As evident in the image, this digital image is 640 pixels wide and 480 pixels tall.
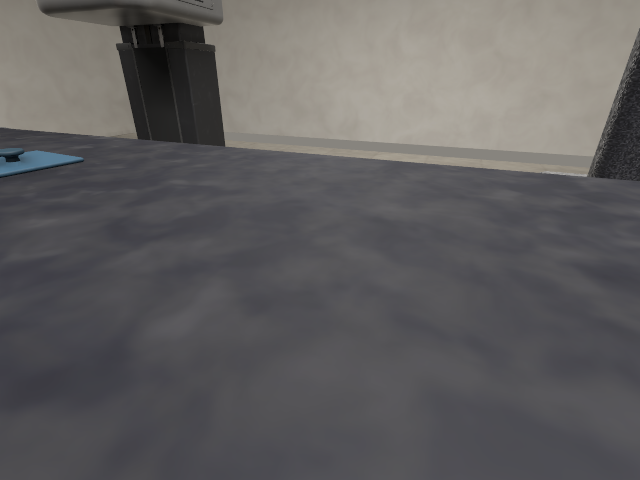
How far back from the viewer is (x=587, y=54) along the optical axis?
3.753 meters

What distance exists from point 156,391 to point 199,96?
92.2 cm

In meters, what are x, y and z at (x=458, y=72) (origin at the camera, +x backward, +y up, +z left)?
(-4.257, 2.121, -1.754)

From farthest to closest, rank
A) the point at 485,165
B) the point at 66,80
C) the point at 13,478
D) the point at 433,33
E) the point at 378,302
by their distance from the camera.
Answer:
the point at 66,80 → the point at 433,33 → the point at 485,165 → the point at 378,302 → the point at 13,478

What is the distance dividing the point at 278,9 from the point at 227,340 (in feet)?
18.575

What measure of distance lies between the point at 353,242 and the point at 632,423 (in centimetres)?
15.3

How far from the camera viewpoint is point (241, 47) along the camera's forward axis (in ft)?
16.830

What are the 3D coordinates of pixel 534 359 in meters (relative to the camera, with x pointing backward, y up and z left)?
(-0.133, -0.047, -0.085)

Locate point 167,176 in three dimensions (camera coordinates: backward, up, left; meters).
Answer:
(-0.377, 0.071, 0.171)

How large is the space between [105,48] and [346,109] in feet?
12.166

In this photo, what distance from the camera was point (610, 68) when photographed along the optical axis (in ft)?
12.243

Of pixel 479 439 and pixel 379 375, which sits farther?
pixel 379 375

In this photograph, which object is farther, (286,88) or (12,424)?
(286,88)

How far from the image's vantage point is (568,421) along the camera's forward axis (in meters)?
0.109

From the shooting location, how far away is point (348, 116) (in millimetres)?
4968

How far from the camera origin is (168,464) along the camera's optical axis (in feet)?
0.315

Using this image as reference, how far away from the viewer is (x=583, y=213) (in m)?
0.279

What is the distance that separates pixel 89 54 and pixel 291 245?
6238 millimetres

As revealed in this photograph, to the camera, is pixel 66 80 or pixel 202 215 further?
pixel 66 80

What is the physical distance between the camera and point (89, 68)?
4844 mm

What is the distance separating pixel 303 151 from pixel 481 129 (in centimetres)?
235.8

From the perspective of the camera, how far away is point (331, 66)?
4774 millimetres

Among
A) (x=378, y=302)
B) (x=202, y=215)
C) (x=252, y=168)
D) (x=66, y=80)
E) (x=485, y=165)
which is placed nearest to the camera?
(x=378, y=302)
